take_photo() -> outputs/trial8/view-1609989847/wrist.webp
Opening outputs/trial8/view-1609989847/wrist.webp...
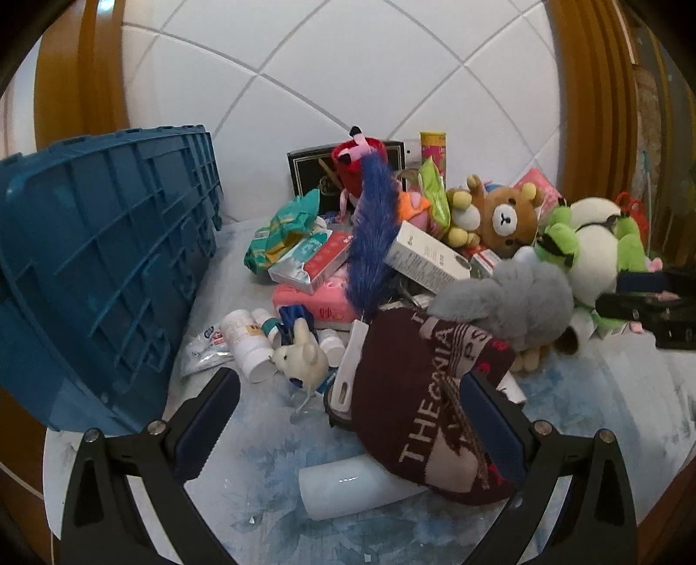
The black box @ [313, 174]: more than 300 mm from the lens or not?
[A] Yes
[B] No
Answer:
A
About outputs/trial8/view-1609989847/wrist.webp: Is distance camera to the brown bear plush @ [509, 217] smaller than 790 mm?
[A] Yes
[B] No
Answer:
A
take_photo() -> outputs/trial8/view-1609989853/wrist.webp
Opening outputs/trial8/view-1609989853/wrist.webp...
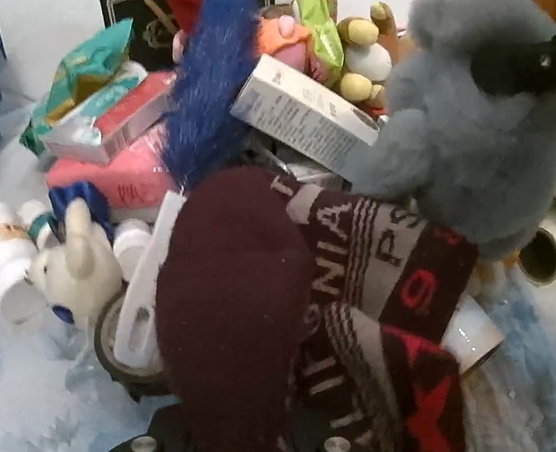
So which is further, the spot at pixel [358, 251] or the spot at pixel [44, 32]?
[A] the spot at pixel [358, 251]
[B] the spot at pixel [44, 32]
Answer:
B
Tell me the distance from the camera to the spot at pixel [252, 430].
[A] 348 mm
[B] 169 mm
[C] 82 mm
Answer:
C
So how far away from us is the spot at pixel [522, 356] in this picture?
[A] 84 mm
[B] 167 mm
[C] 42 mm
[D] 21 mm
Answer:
B
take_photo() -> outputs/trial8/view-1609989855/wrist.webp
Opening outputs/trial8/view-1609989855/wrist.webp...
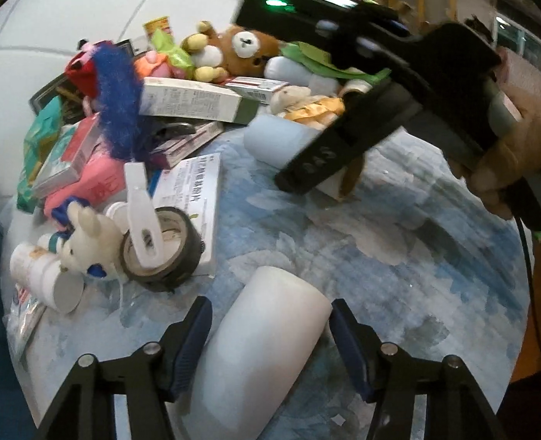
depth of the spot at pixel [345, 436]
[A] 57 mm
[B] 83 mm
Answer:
B
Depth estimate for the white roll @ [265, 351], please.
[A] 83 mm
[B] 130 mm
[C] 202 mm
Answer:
A
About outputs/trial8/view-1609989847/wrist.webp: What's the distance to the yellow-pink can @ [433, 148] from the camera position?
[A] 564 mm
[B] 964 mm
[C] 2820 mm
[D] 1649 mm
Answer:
A
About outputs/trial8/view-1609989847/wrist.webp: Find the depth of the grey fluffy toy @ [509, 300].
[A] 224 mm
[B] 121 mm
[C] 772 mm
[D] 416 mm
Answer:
A
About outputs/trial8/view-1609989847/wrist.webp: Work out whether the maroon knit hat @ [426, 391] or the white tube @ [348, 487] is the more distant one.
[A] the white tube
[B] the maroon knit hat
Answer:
B
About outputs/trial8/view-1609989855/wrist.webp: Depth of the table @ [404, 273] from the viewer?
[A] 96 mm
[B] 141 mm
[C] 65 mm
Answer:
B
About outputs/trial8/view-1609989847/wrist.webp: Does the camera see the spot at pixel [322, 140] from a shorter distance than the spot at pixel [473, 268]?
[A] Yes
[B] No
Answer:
B
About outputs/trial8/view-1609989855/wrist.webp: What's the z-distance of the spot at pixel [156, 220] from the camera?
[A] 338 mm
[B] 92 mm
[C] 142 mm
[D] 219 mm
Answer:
C
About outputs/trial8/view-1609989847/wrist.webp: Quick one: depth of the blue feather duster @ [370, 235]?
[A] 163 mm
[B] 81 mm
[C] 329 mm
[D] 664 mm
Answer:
C
